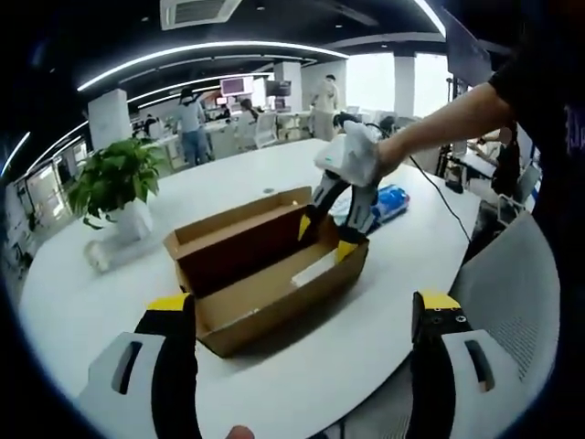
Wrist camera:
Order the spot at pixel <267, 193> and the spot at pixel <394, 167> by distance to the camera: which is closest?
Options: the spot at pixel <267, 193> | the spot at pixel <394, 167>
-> the spot at pixel <394, 167>
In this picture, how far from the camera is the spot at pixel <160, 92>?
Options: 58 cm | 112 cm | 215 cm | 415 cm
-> 415 cm
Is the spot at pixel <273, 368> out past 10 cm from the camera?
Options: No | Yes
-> Yes
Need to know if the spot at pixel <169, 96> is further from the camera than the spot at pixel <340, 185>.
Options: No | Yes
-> Yes
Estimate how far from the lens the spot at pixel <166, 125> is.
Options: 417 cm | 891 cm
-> 417 cm
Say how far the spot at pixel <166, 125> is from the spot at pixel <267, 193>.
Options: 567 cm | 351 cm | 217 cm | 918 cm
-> 567 cm
